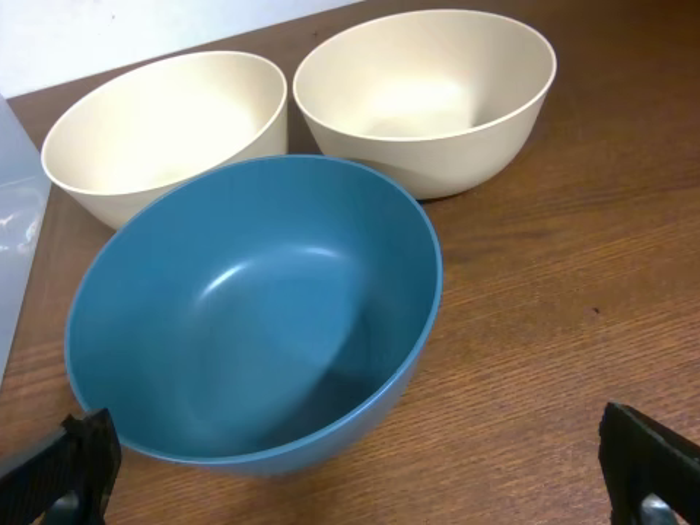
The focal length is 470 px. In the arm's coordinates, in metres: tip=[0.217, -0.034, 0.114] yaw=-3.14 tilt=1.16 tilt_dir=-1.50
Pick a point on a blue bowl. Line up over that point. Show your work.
Blue bowl: at (255, 315)
Going straight down, the gripper lands: below the image
Error right in the image ≈ -0.072 m
Error up in the image ≈ 0.122 m
Image right, in the arm's axes = (cos(yaw), sin(yaw)) = (cos(-3.14), sin(-3.14)) = (-1.000, -0.002)
Image up, in the arm's axes = (-sin(yaw), cos(yaw)) = (0.002, -1.000)
Move = error right * image right + error up * image up = -0.072 * (-1.000, -0.002) + 0.122 * (0.002, -1.000) = (0.072, -0.122) m
New position = tip + move = (0.217, -0.034) + (0.072, -0.122) = (0.289, -0.156) m
Length of the move = sqrt(0.072^2 + (-0.122)^2) = 0.142 m
Lined up already (within 0.02 m)? 0.142 >= 0.02, so no
